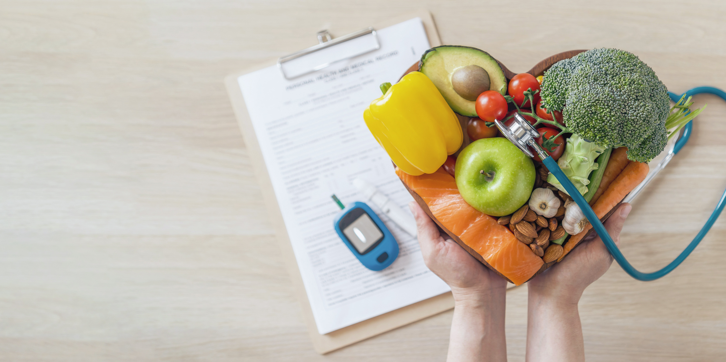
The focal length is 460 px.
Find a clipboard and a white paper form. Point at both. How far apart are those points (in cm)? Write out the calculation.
Clipboard: pixel (282, 233), depth: about 49.1 cm
White paper form: pixel (329, 165), depth: about 48.8 cm
Offset across the image: about 8.8 cm
Depth offset = 49.1 - 48.8 = 0.3 cm
Straight-line distance = sqrt(offset across the image^2 + depth offset^2) = sqrt(8.8^2 + 0.3^2) = 8.8 cm
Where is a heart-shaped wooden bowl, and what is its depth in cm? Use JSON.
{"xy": [467, 141], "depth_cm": 40.4}
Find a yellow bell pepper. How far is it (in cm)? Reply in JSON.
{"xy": [414, 125], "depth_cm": 37.3}
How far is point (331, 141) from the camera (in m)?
0.488
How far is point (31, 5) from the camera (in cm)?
49.8
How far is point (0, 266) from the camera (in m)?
0.505
